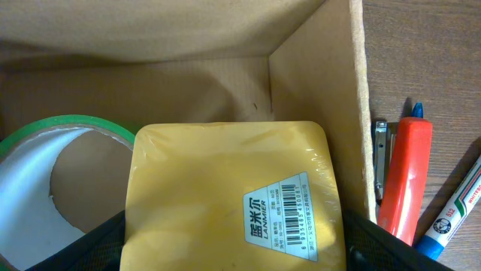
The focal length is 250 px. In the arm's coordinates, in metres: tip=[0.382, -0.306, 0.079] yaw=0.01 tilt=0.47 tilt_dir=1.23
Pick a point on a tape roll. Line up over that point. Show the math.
Tape roll: at (46, 153)
Where the gripper would land: (238, 222)
Offset right in the image ≈ -0.104 m
Offset up in the image ≈ 0.021 m
Image right, in the arm's axes = (cos(yaw), sin(yaw)) = (cos(0.01), sin(0.01)) = (1.000, 0.010)
Image up, in the arm's axes = (-sin(yaw), cos(yaw)) = (-0.010, 1.000)
Move = offset right × image right + offset up × image up = -0.104 × (1.000, 0.010) + 0.021 × (-0.010, 1.000) = (-0.104, 0.020) m
New position = tip + move = (0.382, -0.306) + (-0.104, 0.020) = (0.278, -0.286) m
Distance to move = √((-0.104)² + 0.020²) = 0.106 m
Lined up already (within 0.02 m)? 0.106 ≥ 0.02, so no
